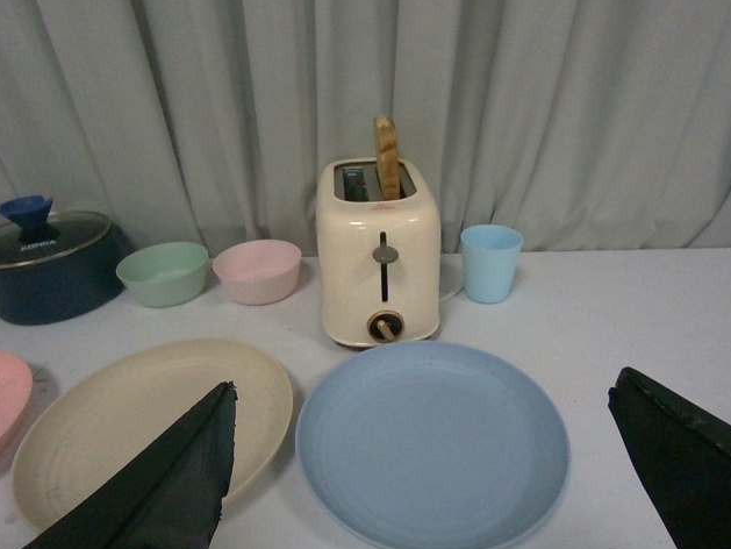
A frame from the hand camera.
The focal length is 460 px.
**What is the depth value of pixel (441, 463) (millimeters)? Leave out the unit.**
384

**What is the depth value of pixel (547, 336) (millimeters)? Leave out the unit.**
542

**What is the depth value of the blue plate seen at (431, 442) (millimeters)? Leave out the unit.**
404

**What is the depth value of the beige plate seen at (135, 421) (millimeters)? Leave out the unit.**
433

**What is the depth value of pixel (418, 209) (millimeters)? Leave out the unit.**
466

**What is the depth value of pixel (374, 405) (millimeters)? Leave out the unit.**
443

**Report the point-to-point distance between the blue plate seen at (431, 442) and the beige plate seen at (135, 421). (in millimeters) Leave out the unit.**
277

